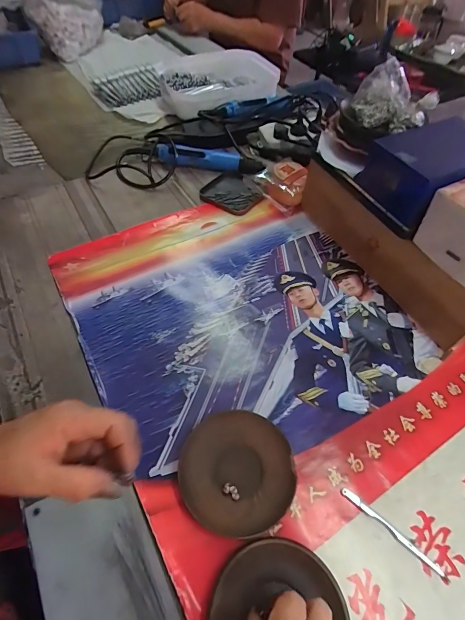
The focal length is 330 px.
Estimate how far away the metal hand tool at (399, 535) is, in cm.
32.0
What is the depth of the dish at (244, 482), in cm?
33.9
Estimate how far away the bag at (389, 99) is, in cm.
42.0
